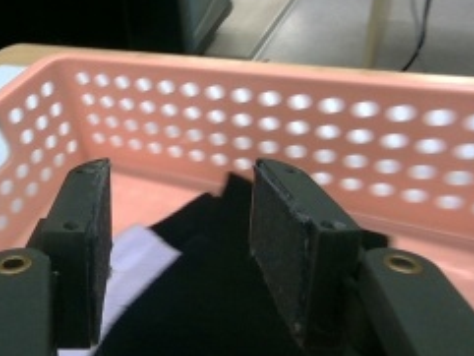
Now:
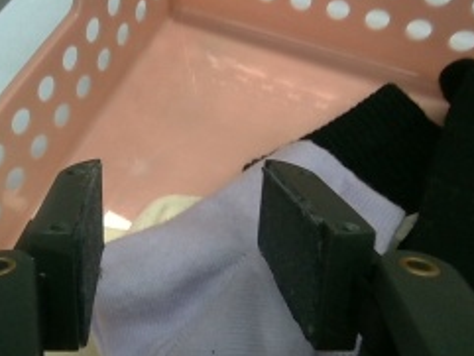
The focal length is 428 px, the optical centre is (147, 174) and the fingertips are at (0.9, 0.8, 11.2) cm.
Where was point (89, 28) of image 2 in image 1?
[19, 170]
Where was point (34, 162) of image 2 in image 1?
out of view
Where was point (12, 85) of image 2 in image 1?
out of view
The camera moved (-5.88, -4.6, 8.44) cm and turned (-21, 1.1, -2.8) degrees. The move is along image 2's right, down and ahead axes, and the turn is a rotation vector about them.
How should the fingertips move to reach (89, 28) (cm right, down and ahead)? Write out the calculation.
Match in image 1: (19, 170)
Lens distortion: small
Corrected for the turn = (19, 170) rotated by (21, -1.1, 2.8) degrees = (4, -3)
Shift in x = 4 - 89 = -85 px
Pixels from centre = 4 - 147 = -143 px
Depth = (focal length · move right - pixels from centre · move ahead) / shift = (428 · (-5.88) - (-143) · 8.44) / (-85) = (-2516.64 - (-1206.92)) / (-85) = -1309.72 / (-85) = 15.4 cm
Right of the camera = (x - centre x) · depth / focal length = (89 - 147) · 15.4 / 428 = -2.1 cm
Down from the camera = (y - centre y) · depth / focal length = (28 - 174) · 15.4 / 428 = -5.3 cm
Offset = (right, down, depth) - fingertips = (-2.1, -5.3, 15.4) - (0.9, 0.8, 11.2) = (-3.0, -6.1, 4.2) cm
Is that point where the fingertips would close? no
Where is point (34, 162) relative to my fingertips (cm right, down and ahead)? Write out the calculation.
Match in image 1: out of view, so can't triangulate
Depth by eye ≈ 15.5 cm
Right of the camera = (x - centre x) · depth / focal length = (34 - 147) · 15.5 / 428 = -4.1 cm
Down from the camera = (y - centre y) · depth / focal length = (162 - 174) · 15.5 / 428 = -0.4 cm
Offset = (right, down, depth) - fingertips = (-4.1, -0.4, 15.5) - (0.9, 0.8, 11.2) = (-5.0, -1.2, 4.3) cm
Is that point where the fingertips would close? no
